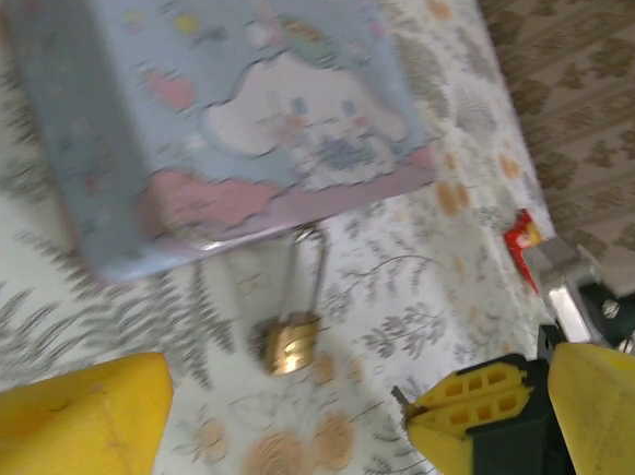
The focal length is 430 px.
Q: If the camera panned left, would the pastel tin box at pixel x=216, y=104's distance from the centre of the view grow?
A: no
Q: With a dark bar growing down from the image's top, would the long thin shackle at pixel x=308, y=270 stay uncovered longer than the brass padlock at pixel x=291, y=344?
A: no
